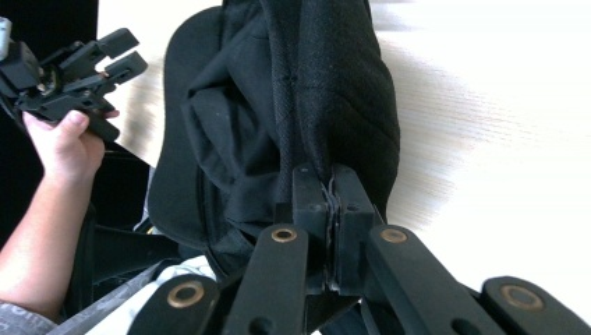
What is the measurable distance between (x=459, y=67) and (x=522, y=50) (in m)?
0.031

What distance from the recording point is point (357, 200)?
0.273ft

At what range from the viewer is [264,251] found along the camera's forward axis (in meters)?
0.066

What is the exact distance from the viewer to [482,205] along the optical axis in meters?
0.179

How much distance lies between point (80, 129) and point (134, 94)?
0.432ft

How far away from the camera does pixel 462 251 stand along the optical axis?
18.8 cm

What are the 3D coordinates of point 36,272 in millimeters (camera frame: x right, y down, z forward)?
(-308, 126, 359)

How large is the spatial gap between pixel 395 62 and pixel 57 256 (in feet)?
1.425

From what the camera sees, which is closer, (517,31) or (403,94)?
(517,31)

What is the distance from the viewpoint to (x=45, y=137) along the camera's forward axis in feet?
1.053

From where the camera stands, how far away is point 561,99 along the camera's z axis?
15.4cm

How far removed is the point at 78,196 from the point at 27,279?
0.367ft

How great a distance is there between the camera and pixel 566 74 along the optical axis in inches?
5.99

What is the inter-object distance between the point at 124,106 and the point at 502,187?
1.607 feet

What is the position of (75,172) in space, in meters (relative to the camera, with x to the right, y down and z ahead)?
(-0.254, 0.006, 0.348)

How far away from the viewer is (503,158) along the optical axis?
171 mm

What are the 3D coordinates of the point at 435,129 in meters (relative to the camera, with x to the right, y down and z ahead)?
(0.090, -0.024, 0.192)

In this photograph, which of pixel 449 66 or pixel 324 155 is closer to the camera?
pixel 324 155

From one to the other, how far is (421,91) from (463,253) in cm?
10.6

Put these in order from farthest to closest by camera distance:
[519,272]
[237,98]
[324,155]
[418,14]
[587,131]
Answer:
[237,98]
[418,14]
[519,272]
[587,131]
[324,155]

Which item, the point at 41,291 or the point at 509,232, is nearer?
the point at 509,232

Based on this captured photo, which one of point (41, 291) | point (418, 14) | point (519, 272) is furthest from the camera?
point (41, 291)

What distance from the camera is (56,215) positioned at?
0.357 meters
